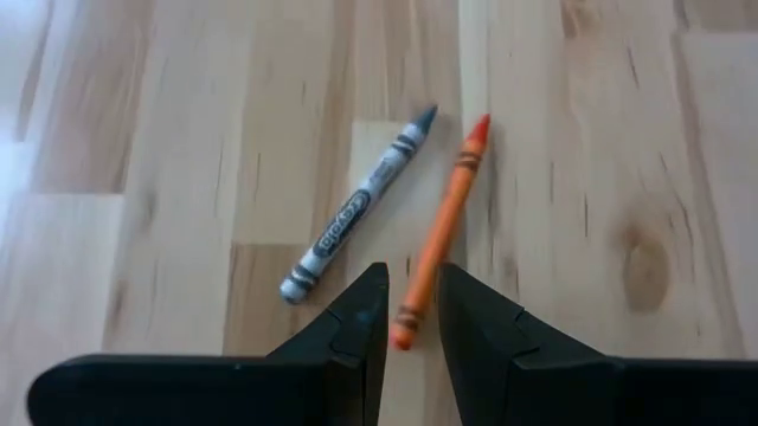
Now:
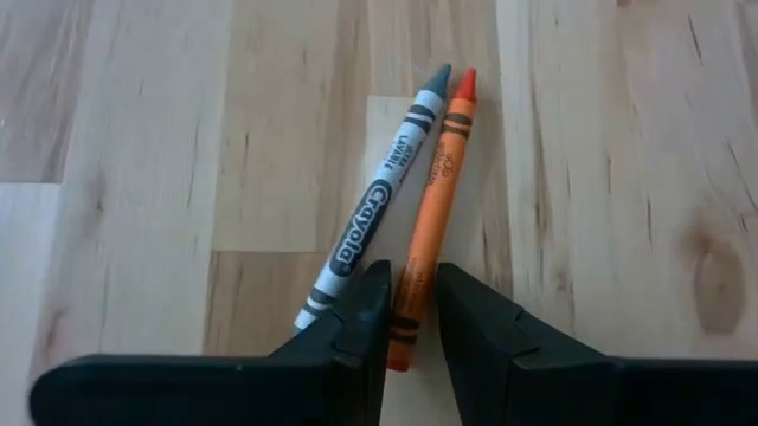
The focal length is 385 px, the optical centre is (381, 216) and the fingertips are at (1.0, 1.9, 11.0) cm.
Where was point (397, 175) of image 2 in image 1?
[378, 187]
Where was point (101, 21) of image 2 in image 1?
[153, 70]
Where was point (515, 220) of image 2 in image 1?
[471, 219]
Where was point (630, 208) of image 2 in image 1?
[570, 210]
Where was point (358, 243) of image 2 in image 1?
[337, 234]
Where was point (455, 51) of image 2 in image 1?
[424, 85]
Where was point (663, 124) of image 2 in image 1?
[602, 139]
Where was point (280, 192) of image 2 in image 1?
[283, 197]
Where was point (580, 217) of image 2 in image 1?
[526, 217]
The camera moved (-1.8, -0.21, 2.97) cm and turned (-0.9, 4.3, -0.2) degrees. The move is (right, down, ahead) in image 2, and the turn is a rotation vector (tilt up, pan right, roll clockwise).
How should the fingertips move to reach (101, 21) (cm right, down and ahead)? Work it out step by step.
In image 1: (153, 70)
Lens distortion: small
Without the rotation = (153, 70) rotated by (0.9, -4.3, 0.2) degrees = (111, 55)
Shift in y = 55 - 21 = 34 px
Pixels from centre = 55 - 216 = -161 px
Depth = (focal length * move down - pixels from centre * move ahead) / shift = (385 * (-0.21) - (-161) * 2.97) / 34 = (-80.85 - (-478.17)) / 34 = 397.32 / 34 = 11.7 cm
Right of the camera: about -8.7 cm
Down from the camera: about -6.0 cm
Offset = (right, down, depth) - fingertips = (-8.7, -6.0, 11.7) - (1.0, 1.9, 11.0) = (-9.7, -7.9, 0.7) cm
Between the fingers? no
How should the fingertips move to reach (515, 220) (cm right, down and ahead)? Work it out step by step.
In image 1: (471, 219)
Lens distortion: small
Without the rotation = (471, 219) rotated by (0.9, -4.3, 0.2) degrees = (441, 213)
Shift in x = 441 - 515 = -74 px
Pixels from centre = 441 - 381 = 60 px
Depth = (focal length * move right - pixels from centre * move ahead) / shift = (385 * (-1.8) - 60 * 2.97) / (-74) = (-693 - 178.2) / (-74) = -871.2 / (-74) = 11.8 cm
Right of the camera = (x - centre x) * depth / focal length = (515 - 381) * 11.8 / 385 = 4.1 cm
Down from the camera = (y - centre y) * depth / focal length = (220 - 216) * 11.8 / 385 = 0.1 cm
Offset = (right, down, depth) - fingertips = (4.1, 0.1, 11.8) - (1.0, 1.9, 11.0) = (3.1, -1.8, 0.8) cm
Between the fingers? maybe
